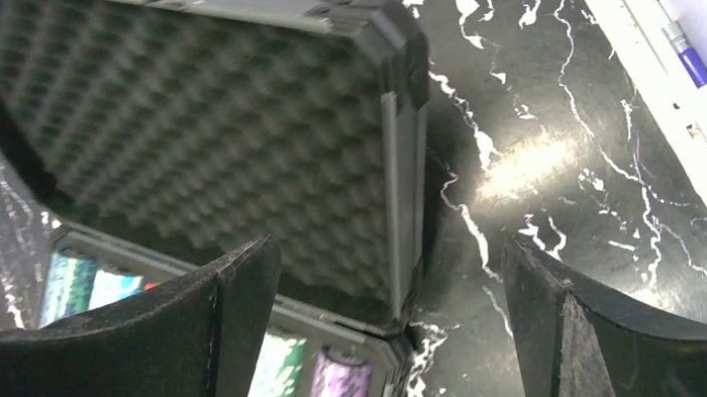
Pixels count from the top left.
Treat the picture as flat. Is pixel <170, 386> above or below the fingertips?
below

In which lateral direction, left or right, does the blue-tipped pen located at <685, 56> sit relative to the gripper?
right

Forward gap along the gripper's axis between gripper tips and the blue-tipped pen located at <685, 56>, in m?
0.177

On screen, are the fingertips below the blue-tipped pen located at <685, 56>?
yes

